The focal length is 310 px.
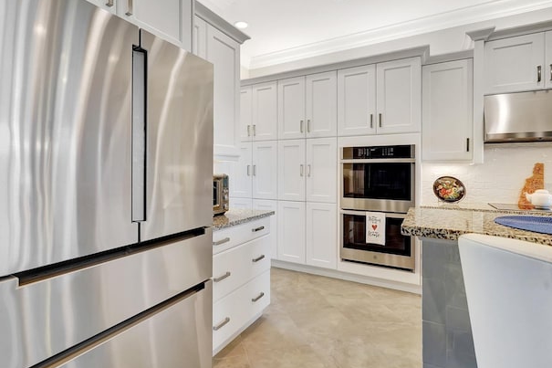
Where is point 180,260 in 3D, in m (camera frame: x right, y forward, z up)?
(-0.43, 1.37, -0.35)

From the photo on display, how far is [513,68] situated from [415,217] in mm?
2410

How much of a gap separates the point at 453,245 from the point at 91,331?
1.40 m

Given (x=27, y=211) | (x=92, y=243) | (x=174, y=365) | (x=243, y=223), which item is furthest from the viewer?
(x=243, y=223)

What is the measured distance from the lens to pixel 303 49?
4.07 metres

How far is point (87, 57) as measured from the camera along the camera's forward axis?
0.98 meters

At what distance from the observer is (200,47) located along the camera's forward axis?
2151mm

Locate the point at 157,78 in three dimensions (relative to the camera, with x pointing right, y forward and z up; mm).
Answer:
(-477, 1225, 425)

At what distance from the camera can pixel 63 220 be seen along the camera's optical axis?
0.94m

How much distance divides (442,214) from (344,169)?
175cm

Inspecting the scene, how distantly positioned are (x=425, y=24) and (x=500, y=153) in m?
1.60

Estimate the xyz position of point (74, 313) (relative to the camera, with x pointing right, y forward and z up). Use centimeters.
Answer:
(-65, 97, -42)

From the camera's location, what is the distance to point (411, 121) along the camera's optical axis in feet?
9.91

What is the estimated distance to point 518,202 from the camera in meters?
3.10

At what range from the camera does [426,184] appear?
342 centimetres

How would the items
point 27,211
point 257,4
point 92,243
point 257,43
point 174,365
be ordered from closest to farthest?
point 27,211 → point 92,243 → point 174,365 → point 257,4 → point 257,43

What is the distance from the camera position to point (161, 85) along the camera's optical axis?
49.1 inches

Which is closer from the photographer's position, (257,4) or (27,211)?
(27,211)

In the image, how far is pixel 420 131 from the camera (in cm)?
300

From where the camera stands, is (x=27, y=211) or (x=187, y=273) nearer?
(x=27, y=211)

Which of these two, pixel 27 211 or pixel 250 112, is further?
pixel 250 112

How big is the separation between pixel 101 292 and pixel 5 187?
0.45 meters

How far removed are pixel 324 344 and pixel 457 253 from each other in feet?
4.17
